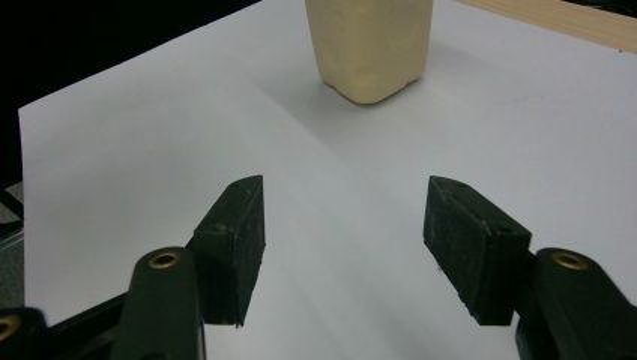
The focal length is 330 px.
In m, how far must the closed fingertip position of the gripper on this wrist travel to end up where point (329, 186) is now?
0.13

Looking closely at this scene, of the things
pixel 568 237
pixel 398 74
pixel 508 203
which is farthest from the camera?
pixel 398 74

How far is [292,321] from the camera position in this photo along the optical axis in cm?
18.2

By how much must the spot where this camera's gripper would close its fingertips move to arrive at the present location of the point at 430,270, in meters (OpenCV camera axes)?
(0.056, 0.046, 0.074)

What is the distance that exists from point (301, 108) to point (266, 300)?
0.18 meters

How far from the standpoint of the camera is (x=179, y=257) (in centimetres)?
6.8

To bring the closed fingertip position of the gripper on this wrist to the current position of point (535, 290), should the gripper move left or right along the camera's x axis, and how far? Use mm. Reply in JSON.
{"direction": "right", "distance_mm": 35}

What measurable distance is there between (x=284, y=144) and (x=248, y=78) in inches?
4.71

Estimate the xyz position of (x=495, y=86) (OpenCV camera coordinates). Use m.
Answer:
(0.151, -0.080, 0.277)

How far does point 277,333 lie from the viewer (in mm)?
179

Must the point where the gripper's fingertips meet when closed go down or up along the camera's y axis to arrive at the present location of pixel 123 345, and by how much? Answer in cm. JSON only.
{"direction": "down", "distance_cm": 1.8}

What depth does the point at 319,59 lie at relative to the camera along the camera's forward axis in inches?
11.36

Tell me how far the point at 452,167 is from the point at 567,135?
0.09 m

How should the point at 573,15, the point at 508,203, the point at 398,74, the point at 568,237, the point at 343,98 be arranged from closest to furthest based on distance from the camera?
1. the point at 568,237
2. the point at 508,203
3. the point at 398,74
4. the point at 343,98
5. the point at 573,15

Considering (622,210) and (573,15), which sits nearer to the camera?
(622,210)

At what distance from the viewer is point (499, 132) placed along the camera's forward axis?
9.59 inches

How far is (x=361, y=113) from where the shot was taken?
285 mm

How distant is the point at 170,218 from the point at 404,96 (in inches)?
8.60

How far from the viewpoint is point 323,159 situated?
25.7 cm

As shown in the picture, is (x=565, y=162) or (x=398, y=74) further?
(x=398, y=74)

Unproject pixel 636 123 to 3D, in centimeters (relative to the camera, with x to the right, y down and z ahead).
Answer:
(22.2, -3.9, 22.7)

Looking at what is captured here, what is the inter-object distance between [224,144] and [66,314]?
163 mm

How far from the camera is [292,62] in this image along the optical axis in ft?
1.17

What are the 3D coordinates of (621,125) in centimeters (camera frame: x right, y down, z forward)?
(21.3, -3.8, 22.8)

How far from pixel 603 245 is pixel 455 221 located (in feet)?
0.51

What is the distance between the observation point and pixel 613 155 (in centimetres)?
21.4

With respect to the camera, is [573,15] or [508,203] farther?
[573,15]
